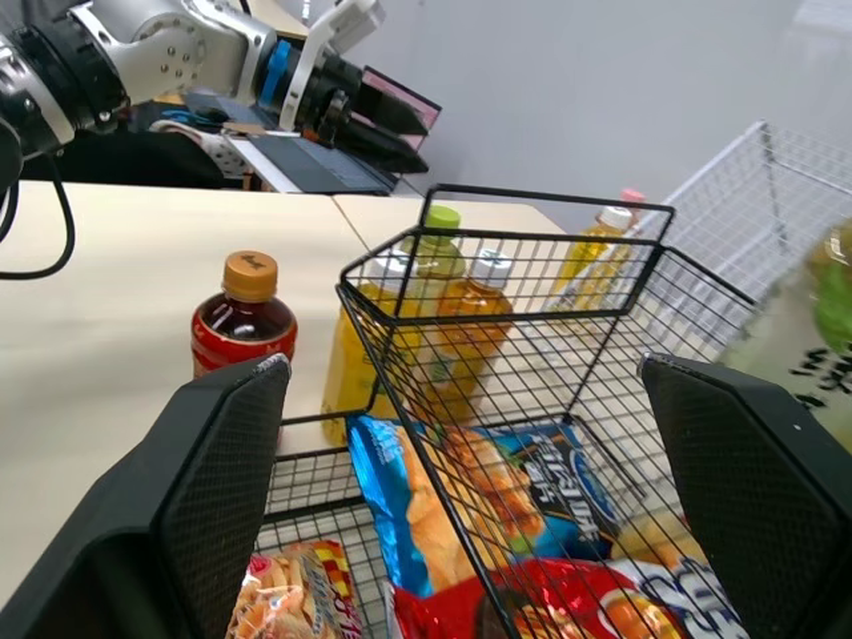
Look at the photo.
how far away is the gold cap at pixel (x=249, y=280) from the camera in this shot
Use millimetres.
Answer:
301 millimetres.
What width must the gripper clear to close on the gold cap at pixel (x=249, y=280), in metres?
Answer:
0.029 metres.
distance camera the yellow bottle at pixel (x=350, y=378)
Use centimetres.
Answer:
36.6 centimetres.
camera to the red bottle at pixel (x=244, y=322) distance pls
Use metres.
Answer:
0.310 metres.
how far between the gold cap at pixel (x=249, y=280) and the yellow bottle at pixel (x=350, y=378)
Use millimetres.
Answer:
104 millimetres.
